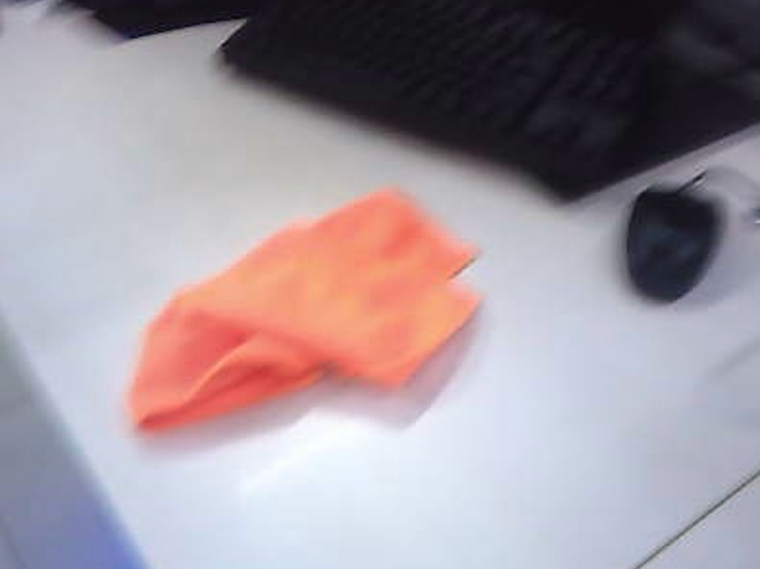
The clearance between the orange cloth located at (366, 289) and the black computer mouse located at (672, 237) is 98 mm.
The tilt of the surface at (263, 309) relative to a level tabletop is 13 deg.
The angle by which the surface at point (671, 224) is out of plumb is 80 deg.
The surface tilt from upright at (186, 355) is 70 deg.
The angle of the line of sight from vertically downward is 45 deg.
